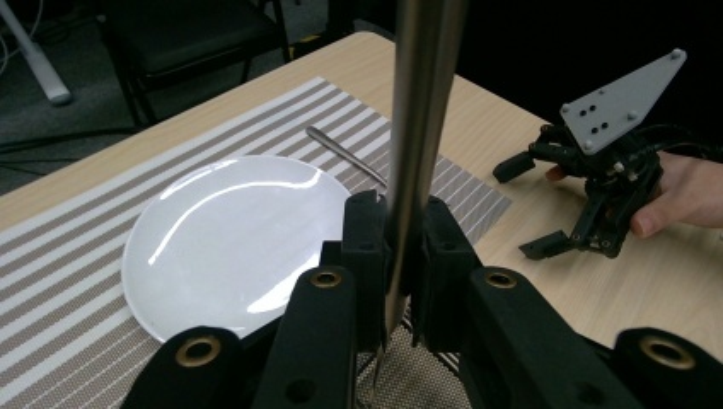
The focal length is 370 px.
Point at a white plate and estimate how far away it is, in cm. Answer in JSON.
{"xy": [234, 227], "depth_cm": 33.6}
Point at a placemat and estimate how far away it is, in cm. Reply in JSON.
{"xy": [79, 348], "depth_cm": 26.8}
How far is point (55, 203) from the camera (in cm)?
34.7
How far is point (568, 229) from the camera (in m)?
0.37
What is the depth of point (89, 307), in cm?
28.7
